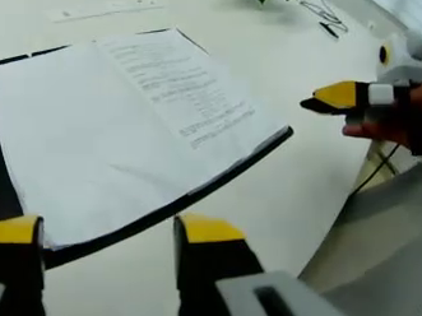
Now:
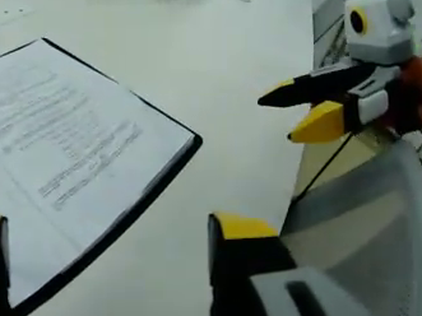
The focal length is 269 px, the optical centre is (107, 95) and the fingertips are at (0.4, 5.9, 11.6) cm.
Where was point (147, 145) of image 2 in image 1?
[257, 121]
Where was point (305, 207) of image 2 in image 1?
[360, 200]
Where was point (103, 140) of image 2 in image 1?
[227, 110]
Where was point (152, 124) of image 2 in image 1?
[261, 108]
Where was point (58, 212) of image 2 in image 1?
[193, 149]
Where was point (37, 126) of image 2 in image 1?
[178, 89]
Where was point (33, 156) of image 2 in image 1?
[176, 108]
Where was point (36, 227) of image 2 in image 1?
[176, 156]
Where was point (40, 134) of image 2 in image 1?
[180, 94]
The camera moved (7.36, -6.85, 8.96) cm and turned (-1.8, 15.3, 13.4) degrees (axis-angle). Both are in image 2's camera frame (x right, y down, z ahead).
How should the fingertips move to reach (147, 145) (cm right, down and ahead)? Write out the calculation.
In image 1: (257, 121)
Lens distortion: large, but it mostly cancels out here
Without the rotation = (257, 121) rotated by (1.8, -15.3, -13.4) degrees = (175, 86)
Disparity in y = 86 - 145 = -59 px
Pixels from centre = 86 - 95 = -9 px
Depth = (focal length * move down - pixels from centre * move ahead) / disparity = (269 * (-6.85) - (-9) * 8.96) / (-59) = (-1842.65 - (-80.64)) / (-59) = -1762.01 / (-59) = 29.9 cm
Right of the camera = (x - centre x) * depth / focal length = (147 - 107) * 29.9 / 269 = 4.4 cm
Down from the camera = (y - centre y) * depth / focal length = (145 - 95) * 29.9 / 269 = 5.6 cm
From the fingertips = (right, down, depth) - fingertips = (4.4, 5.6, 29.9) - (0.4, 5.9, 11.6) = (4.0, -0.3, 18.3) cm
Would closing now pinch that exact spot? no
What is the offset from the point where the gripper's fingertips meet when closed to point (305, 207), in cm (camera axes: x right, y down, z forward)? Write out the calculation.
In image 1: (360, 200)
Lens distortion: too large to triangulate
Depth by eye ≈ 23.0 cm
Right of the camera ≈ 23.0 cm
Down from the camera ≈ 12.9 cm
From the fingertips = (right, down, depth) - fingertips = (23.0, 12.9, 23.0) - (0.4, 5.9, 11.6) = (22.6, 7.0, 11.4) cm
Would closing now pinch that exact spot? no
